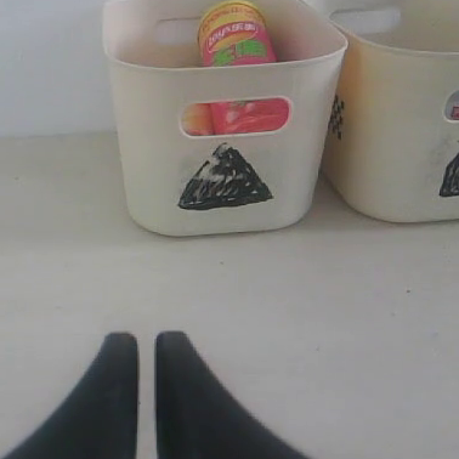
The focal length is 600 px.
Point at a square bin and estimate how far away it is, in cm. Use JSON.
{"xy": [395, 142], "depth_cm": 45.2}
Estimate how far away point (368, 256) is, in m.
0.444
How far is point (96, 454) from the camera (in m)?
0.071
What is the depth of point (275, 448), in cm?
7.1
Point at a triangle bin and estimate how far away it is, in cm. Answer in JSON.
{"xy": [152, 153], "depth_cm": 43.8}
